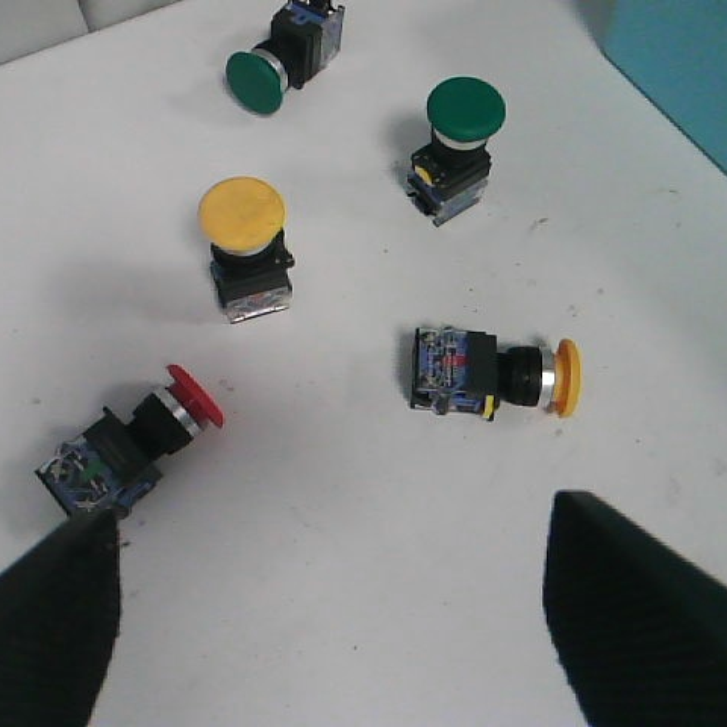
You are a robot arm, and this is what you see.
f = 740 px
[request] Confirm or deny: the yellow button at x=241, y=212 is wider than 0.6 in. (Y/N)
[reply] Y
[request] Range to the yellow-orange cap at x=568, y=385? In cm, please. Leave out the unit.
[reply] 34
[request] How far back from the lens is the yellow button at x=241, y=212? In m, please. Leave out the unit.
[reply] 0.32
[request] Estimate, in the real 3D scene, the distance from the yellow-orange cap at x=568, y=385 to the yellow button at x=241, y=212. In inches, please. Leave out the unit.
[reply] 7
